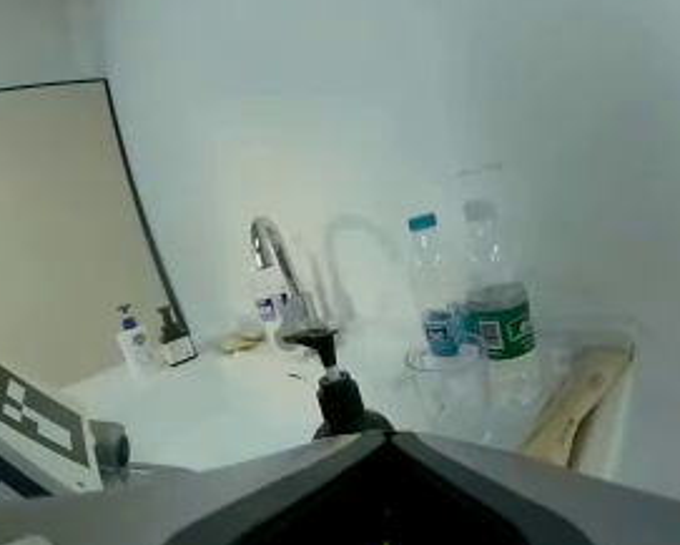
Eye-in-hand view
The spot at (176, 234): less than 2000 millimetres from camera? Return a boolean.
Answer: True
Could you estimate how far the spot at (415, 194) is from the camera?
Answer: 525 millimetres
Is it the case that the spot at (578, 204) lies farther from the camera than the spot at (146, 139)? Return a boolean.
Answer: False
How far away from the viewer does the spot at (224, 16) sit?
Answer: 723 millimetres
